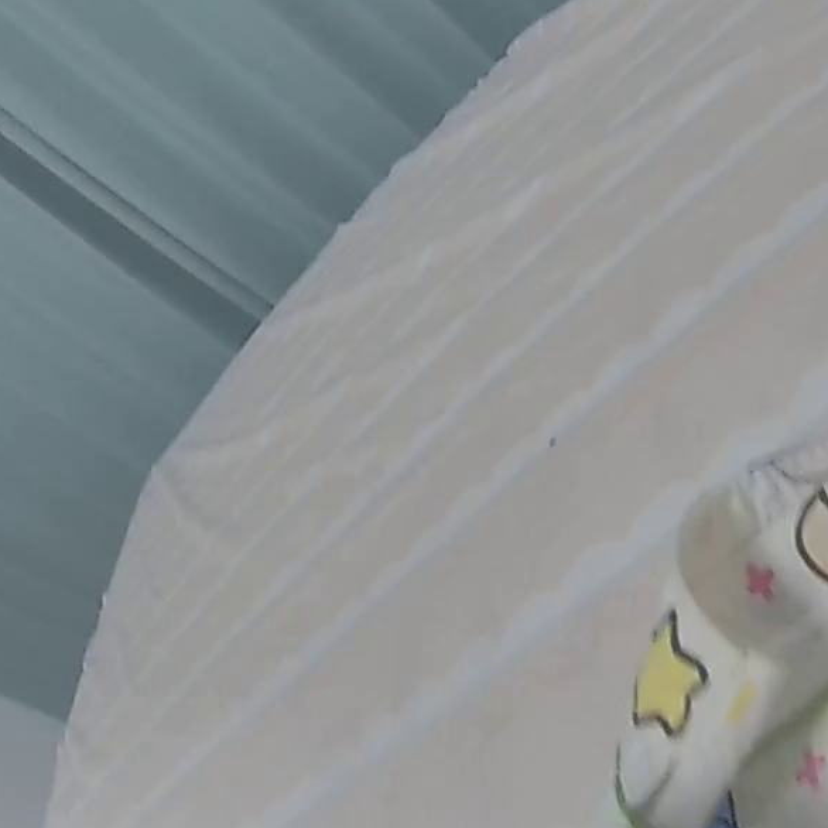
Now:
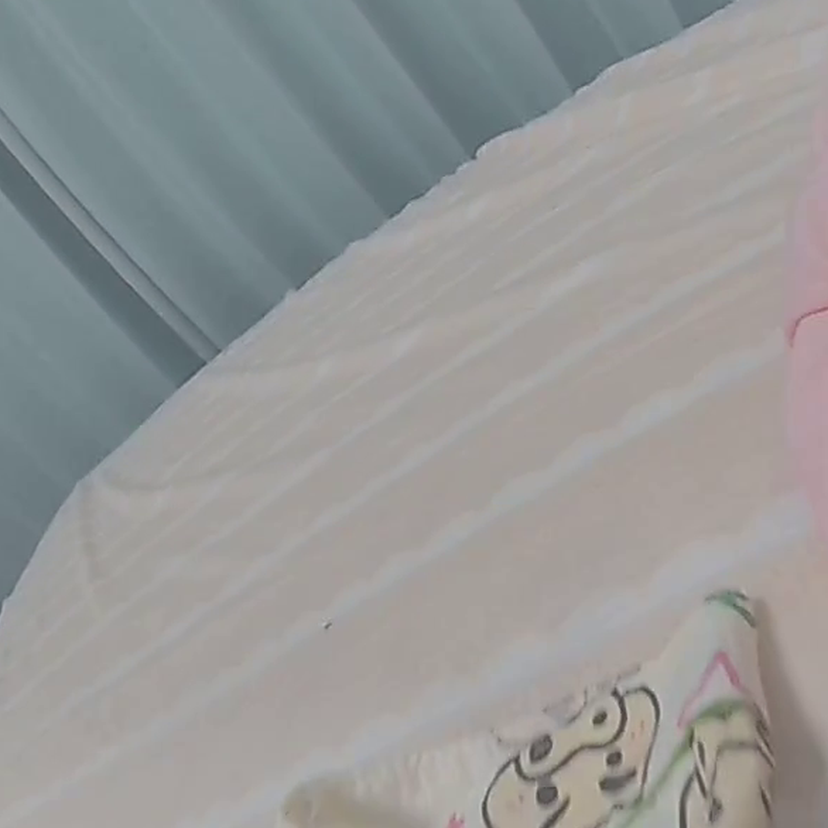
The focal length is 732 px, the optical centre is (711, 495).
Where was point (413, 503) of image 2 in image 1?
[610, 313]
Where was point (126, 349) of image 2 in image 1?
[175, 321]
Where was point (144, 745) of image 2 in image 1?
[339, 636]
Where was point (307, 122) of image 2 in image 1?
[323, 60]
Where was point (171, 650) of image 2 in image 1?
[341, 543]
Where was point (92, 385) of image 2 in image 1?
[147, 363]
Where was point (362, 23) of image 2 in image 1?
out of view
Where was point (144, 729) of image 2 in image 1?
[333, 623]
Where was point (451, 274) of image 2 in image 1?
[546, 139]
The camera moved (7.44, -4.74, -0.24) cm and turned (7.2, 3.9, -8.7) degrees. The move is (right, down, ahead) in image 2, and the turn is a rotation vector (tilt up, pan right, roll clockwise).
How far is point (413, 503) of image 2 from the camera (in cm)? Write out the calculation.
In image 1: (610, 313)
Lens distortion: too large to triangulate
Estimated depth ≈ 29.8 cm
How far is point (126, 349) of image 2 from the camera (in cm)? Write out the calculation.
In image 1: (175, 321)
Lens distortion: too large to triangulate
Estimated depth ≈ 113.5 cm
